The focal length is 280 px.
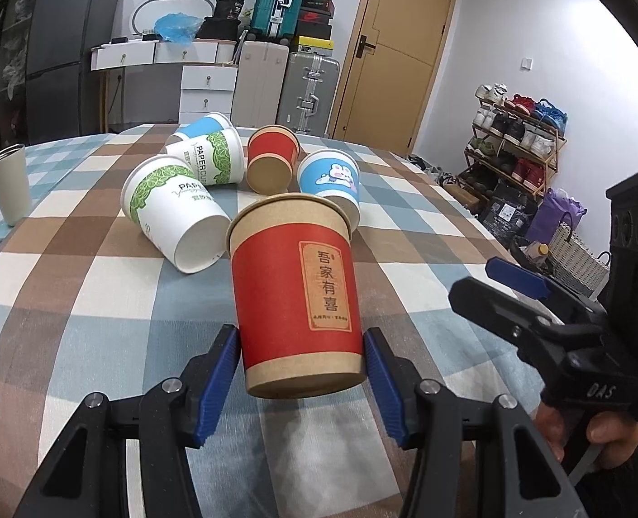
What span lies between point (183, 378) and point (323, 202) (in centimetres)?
10.2

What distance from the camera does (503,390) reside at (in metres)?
0.20

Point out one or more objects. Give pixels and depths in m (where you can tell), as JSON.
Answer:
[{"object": "checked tablecloth", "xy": [81, 320], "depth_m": 0.152}, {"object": "green-leaf white cup", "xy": [174, 212], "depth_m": 0.194}, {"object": "grey tumbler", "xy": [7, 183]}, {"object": "small red cup", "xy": [272, 158], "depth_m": 0.328}, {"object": "blue rabbit cup", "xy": [330, 181], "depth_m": 0.288}, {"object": "red paper cup", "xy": [297, 292], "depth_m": 0.113}]

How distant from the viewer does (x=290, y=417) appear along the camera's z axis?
15.1cm

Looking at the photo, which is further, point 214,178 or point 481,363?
point 214,178

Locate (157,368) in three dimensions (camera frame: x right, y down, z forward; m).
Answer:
(-0.105, 0.071, 0.149)

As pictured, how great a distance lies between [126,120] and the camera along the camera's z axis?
192.8 centimetres

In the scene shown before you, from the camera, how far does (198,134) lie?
349 mm

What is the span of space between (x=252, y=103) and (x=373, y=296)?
6.184 feet

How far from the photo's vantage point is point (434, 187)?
615 mm

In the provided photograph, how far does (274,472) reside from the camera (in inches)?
4.75

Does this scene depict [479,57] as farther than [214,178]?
Yes

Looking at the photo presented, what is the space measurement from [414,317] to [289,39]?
6.971 ft

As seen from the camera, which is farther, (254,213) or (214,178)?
(214,178)

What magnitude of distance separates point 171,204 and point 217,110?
184.9cm

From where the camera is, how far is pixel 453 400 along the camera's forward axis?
6.9cm

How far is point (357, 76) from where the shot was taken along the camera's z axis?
232.2 cm

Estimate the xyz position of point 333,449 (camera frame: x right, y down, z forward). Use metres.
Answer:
(0.010, 0.115, 0.139)
